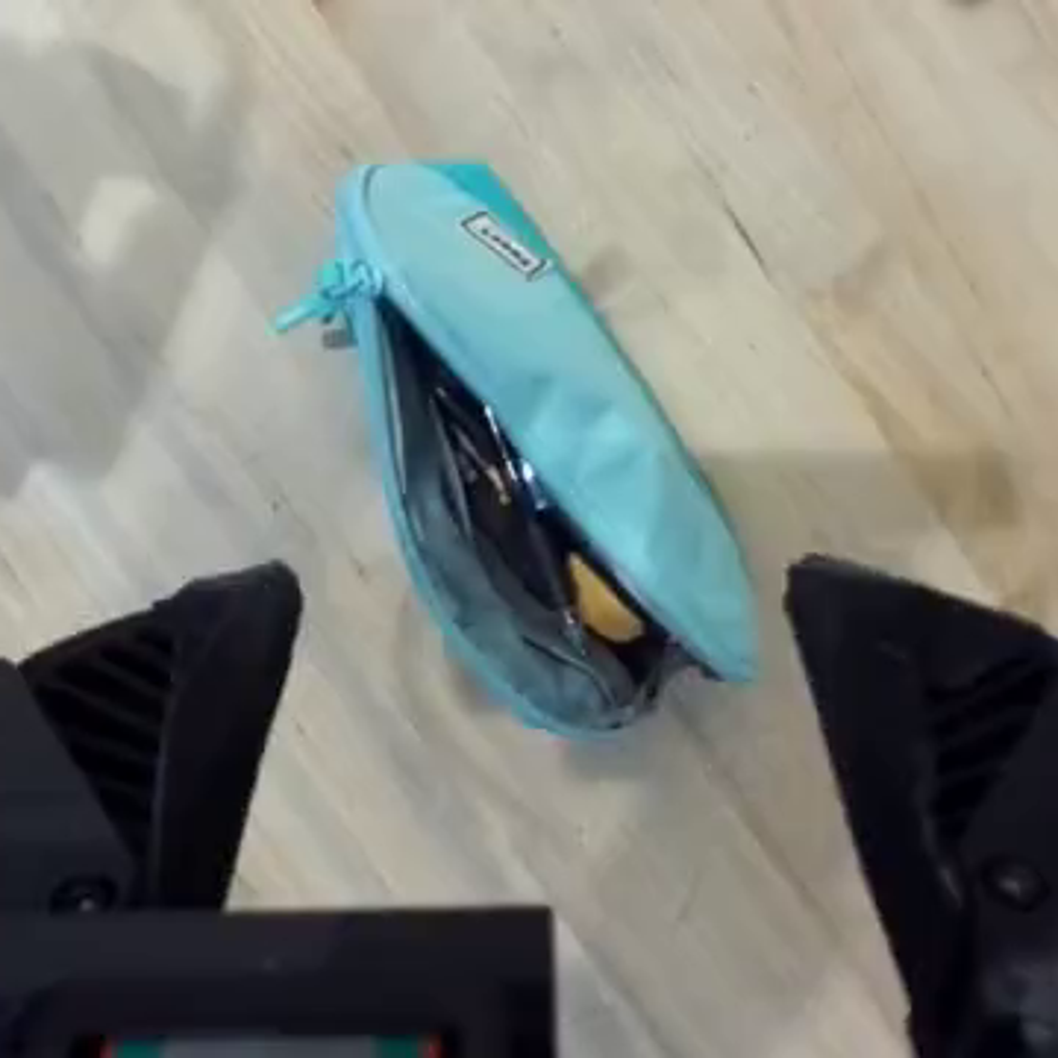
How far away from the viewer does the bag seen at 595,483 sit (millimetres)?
I'd estimate 368 millimetres.

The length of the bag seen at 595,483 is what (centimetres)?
23.0 centimetres, roughly.

